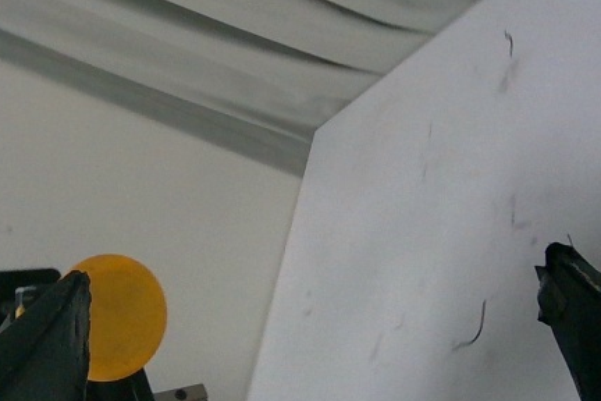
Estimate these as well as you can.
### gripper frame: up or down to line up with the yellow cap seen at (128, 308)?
down

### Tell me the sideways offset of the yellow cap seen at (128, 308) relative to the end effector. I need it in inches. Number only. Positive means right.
-1.8

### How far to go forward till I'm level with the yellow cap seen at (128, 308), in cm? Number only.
4.9

